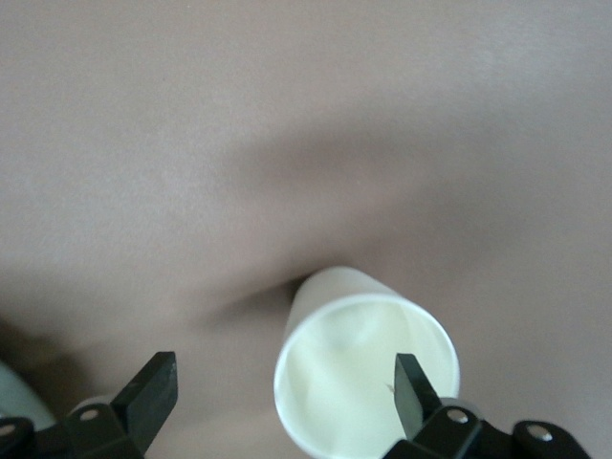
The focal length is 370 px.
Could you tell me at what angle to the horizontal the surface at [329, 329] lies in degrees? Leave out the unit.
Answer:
5
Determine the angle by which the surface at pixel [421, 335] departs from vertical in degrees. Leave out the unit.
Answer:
4
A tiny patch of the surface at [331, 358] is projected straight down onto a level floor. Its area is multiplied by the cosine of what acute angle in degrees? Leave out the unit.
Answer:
76
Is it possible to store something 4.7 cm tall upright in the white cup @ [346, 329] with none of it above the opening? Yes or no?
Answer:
Yes.
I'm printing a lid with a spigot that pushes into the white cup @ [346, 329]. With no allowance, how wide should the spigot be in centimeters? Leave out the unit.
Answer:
7.1
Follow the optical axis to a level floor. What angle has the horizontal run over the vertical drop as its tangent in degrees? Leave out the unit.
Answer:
10
